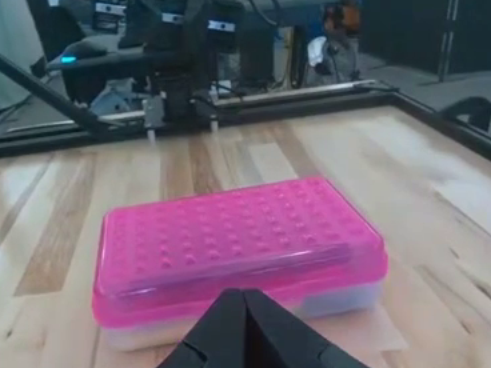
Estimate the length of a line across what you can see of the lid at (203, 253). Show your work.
Physical size ≈ 19.8 cm
Opposite edges: (97, 271), (371, 226)
Apparent size = √((371 - 97)² + (271 - 226)²) = 278 px
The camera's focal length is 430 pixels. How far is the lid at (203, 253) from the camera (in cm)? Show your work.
Depth = focal length × physical size / apparent size = 430 × 19.8 / 278 = 30.6 cm
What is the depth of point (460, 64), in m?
3.87
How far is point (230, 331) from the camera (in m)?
0.08
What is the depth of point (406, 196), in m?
0.46
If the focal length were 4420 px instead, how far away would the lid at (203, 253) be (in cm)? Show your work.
Depth = focal length × physical size / apparent size = 4420 × 19.8 / 278 = 314.8 cm
